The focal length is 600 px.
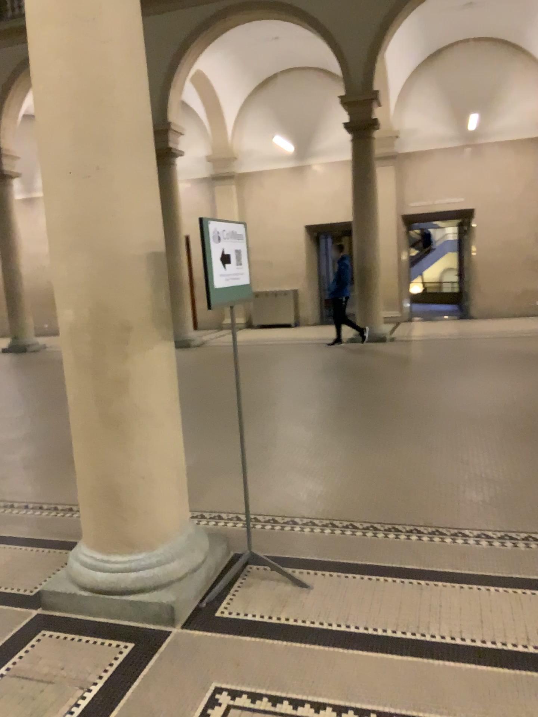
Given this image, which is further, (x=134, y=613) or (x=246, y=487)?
(x=246, y=487)

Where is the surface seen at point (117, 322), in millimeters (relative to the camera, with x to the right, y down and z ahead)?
(-677, -129, 2705)

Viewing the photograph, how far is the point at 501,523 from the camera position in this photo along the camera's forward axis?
138 inches

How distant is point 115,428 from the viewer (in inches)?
109

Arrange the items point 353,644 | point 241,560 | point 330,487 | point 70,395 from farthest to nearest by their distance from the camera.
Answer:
point 330,487 → point 241,560 → point 70,395 → point 353,644

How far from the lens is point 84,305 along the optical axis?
2705 millimetres

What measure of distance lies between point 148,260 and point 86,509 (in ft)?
3.97

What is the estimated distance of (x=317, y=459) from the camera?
4.88 meters

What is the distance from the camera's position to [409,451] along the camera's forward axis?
4875 millimetres

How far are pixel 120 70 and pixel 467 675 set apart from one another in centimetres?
283

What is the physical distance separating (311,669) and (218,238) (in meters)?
1.85

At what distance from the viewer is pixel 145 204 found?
2.73m

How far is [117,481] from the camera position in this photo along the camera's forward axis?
2.81 meters

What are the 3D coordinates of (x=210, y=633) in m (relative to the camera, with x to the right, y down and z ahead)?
(-0.25, 1.23, 2.62)

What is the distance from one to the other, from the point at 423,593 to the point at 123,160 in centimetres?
243

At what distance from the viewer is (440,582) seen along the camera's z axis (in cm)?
293

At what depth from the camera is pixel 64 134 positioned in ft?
8.57

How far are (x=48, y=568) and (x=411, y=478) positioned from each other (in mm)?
2479

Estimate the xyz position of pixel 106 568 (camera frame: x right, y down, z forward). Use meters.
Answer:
(-0.76, 1.03, 2.84)

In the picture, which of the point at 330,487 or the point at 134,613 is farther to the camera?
the point at 330,487

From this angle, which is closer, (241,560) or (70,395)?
(70,395)

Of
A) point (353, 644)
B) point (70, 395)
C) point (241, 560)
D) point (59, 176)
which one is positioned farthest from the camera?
point (241, 560)

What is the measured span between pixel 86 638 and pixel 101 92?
94.1 inches
